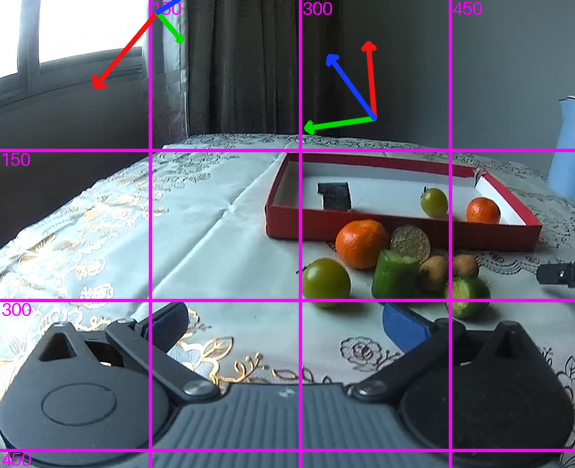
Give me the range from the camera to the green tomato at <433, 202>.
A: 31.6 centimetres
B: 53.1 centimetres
A
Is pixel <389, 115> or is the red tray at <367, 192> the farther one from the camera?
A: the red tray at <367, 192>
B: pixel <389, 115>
B
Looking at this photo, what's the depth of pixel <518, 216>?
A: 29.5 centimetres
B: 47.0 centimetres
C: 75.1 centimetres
A
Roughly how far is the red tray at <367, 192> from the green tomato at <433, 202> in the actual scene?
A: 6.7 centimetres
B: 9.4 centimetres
B
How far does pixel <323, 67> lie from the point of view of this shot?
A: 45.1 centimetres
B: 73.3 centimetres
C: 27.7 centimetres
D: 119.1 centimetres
D
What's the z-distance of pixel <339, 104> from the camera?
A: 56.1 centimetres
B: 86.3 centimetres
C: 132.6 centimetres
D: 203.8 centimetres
C
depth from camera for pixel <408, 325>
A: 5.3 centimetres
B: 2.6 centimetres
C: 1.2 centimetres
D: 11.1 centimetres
D
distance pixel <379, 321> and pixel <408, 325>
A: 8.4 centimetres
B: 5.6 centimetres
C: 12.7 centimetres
A
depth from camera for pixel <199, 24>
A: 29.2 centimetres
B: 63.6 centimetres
B
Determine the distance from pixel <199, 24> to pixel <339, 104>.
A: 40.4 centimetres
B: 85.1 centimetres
B
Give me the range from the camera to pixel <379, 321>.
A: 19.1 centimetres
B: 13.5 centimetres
A
